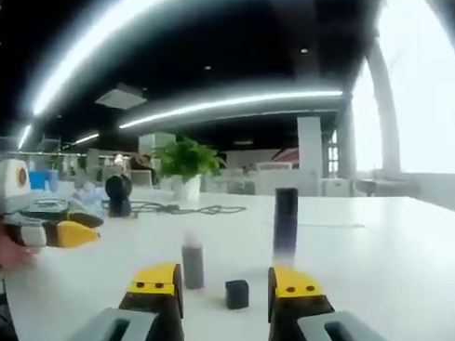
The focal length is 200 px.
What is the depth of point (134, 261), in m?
0.277
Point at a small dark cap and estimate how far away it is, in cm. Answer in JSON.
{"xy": [237, 294], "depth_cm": 17.8}
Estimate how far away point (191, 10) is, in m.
1.676
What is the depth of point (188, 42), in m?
2.295
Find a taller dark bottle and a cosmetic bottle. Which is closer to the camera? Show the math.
Taller dark bottle: pixel (286, 221), depth ≈ 24.9 cm
Cosmetic bottle: pixel (193, 265), depth ≈ 21.8 cm
Compare the depths: 21.8 < 24.9
Closer to the camera: cosmetic bottle
